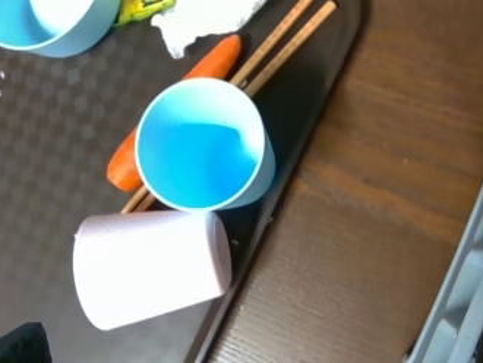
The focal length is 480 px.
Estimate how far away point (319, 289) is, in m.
0.327
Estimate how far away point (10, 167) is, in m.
0.390
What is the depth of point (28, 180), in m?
0.385
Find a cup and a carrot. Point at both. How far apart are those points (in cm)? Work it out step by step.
Cup: pixel (151, 256), depth: about 28.6 cm
Carrot: pixel (212, 68), depth: about 34.0 cm
Difference across the image: about 13.1 cm
Depth difference = 34.0 - 28.6 = 5.4 cm
Total distance = sqrt(difference across the image^2 + depth difference^2) = sqrt(13.1^2 + 5.4^2) = 14.2 cm
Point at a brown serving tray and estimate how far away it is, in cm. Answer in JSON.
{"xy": [8, 185], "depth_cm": 38.9}
